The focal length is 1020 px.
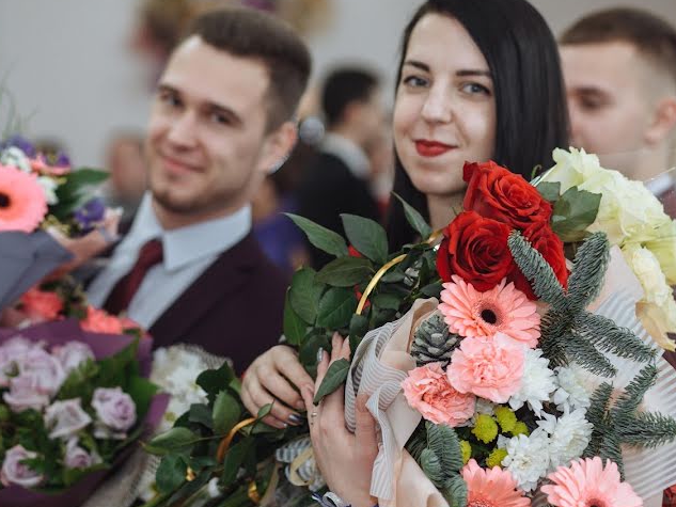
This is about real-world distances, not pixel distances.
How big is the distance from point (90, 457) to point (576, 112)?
1.39 metres

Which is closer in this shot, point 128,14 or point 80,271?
point 80,271

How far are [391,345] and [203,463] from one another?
0.40m

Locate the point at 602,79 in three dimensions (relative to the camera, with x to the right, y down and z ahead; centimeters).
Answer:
(63, -41, 244)

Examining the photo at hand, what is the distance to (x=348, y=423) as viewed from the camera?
1.31 meters

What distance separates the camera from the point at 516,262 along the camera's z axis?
1.21 metres

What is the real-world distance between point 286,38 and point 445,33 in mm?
772

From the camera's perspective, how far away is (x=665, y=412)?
4.00 ft

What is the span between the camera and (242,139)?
2.25 meters

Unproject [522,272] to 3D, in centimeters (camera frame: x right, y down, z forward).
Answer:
(22, 2, 121)

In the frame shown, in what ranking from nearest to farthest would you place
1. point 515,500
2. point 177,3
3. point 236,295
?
1. point 515,500
2. point 236,295
3. point 177,3

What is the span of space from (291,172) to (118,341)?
3.28 m

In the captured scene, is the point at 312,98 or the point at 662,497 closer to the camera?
the point at 662,497

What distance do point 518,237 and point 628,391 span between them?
0.71 ft

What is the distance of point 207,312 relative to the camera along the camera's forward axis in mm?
2103

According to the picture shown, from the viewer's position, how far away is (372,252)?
4.55ft

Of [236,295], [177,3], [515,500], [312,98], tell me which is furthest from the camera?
[177,3]

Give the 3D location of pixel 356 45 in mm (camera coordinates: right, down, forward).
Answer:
(131, -1507, 7419)

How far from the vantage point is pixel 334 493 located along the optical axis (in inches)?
50.9

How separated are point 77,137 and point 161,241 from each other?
5406mm

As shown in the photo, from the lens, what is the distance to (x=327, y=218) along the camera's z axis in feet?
14.1

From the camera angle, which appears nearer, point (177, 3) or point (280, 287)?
point (280, 287)

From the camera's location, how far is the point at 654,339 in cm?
130
